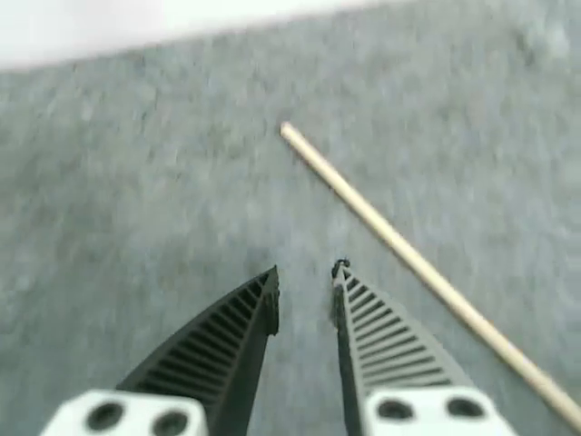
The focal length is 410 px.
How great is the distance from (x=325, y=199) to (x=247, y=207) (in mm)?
36

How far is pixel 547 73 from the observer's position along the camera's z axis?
0.19m

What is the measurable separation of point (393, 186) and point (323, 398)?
0.09m

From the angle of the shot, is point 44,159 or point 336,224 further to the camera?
point 44,159

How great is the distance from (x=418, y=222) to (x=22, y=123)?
0.20 meters

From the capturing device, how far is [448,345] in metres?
0.16

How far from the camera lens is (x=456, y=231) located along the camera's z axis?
17.3cm

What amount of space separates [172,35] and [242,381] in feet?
0.64

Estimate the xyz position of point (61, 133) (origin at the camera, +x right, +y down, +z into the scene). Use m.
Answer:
(-0.116, -0.043, 0.210)

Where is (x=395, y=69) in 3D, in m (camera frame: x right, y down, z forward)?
(0.052, -0.073, 0.203)

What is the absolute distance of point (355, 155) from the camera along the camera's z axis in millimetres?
190

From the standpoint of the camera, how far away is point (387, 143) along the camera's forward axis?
0.19 meters

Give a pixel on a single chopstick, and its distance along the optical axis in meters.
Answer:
[408, 257], 0.169 meters

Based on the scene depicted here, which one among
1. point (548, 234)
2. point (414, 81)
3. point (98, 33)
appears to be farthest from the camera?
point (98, 33)

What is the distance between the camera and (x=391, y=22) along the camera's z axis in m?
0.21

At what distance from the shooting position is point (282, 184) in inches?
7.42

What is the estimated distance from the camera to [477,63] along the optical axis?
20.0 centimetres

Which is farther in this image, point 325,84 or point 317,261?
point 325,84
